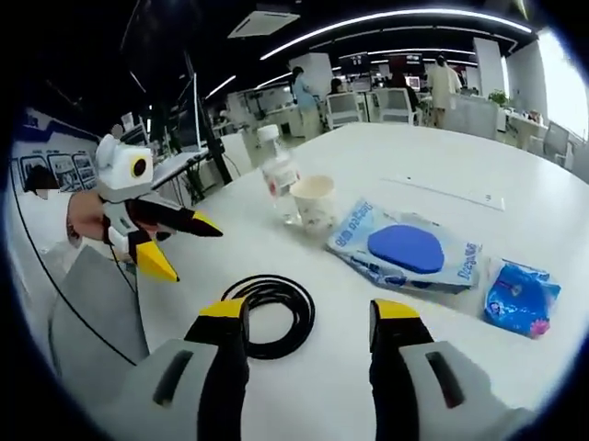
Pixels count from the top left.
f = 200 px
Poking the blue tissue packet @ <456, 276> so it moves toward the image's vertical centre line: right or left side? right
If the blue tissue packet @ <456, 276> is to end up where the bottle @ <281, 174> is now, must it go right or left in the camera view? left
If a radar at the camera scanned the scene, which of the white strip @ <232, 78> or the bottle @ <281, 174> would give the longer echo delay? the white strip
